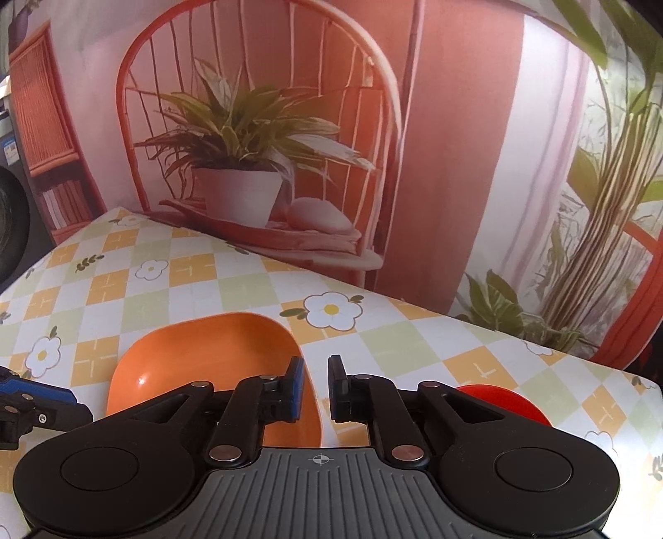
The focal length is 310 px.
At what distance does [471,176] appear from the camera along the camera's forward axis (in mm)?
304

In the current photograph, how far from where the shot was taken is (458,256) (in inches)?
14.75

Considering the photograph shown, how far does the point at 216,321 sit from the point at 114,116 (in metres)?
0.400

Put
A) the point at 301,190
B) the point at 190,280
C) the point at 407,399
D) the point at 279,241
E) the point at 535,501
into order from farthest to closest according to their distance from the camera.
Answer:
the point at 279,241
the point at 301,190
the point at 190,280
the point at 407,399
the point at 535,501

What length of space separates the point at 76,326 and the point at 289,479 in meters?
0.338

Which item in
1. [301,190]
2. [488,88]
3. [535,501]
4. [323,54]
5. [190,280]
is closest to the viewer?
[535,501]

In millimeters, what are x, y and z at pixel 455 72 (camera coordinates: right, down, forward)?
(137, -215, 230)

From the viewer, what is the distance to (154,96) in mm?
319

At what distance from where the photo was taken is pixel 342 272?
1.464 feet

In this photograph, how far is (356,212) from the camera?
39.1 cm

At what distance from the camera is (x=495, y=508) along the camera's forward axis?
3.6 centimetres

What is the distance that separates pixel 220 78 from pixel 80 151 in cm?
34.5

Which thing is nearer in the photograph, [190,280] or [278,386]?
[278,386]

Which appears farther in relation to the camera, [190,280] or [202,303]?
[190,280]

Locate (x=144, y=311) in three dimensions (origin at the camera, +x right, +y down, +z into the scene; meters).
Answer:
(-0.180, 0.023, 0.287)

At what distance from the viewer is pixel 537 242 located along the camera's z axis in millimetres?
316

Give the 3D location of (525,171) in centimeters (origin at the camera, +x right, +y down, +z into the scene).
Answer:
(23.5, -13.3, 27.3)

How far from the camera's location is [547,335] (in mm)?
372

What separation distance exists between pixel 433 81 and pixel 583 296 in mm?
352

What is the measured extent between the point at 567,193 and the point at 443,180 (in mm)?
162

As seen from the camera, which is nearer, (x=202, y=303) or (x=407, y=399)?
(x=407, y=399)

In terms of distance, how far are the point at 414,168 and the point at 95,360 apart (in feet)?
1.292

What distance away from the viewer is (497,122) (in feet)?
0.821
